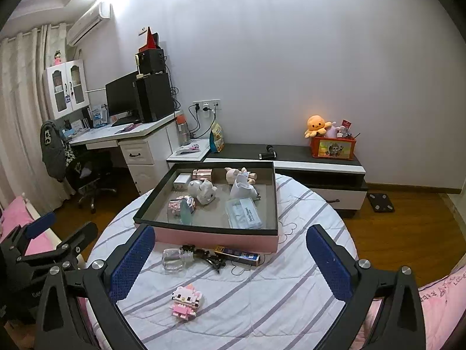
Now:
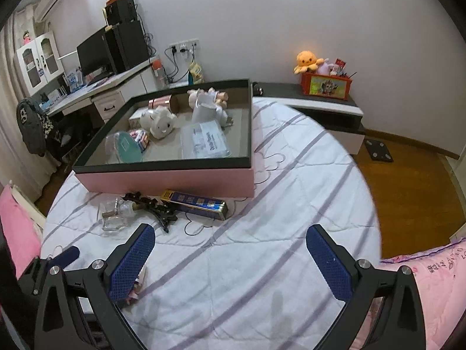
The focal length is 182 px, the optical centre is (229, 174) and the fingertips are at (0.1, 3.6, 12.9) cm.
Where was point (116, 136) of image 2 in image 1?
[177, 203]
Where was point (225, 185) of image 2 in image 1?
[259, 245]
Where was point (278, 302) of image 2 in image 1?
[292, 312]
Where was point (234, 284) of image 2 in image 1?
[265, 303]
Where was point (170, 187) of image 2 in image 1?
[220, 244]
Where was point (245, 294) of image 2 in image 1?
[272, 308]
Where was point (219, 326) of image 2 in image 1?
[256, 328]
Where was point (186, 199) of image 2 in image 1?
[234, 252]
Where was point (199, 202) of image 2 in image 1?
[242, 254]
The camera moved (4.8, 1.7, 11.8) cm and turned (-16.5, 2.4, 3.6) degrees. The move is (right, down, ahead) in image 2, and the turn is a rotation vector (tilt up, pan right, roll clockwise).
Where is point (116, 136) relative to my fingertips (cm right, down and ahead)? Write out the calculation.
Match in image 1: (177, 203)
Lens distortion: too large to triangulate
Depth ≈ 21.6 cm
Right of the camera ≈ -15.9 cm
Down from the camera ≈ -5.4 cm
From the fingertips = (right, down, depth) - fingertips = (-15.9, -5.4, 21.6) - (0.1, 3.6, 12.9) = (-16.0, -9.0, 8.7) cm
Between the fingers? no
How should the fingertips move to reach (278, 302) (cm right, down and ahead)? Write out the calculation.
Match in image 1: (292, 312)
Lens distortion: too large to triangulate
Depth ≈ 12.6 cm
Right of the camera ≈ 4.3 cm
Down from the camera ≈ 11.1 cm
From the fingertips = (right, down, depth) - fingertips = (4.3, 11.1, 12.6) - (0.1, 3.6, 12.9) = (4.2, 7.5, -0.3) cm
Between the fingers? no
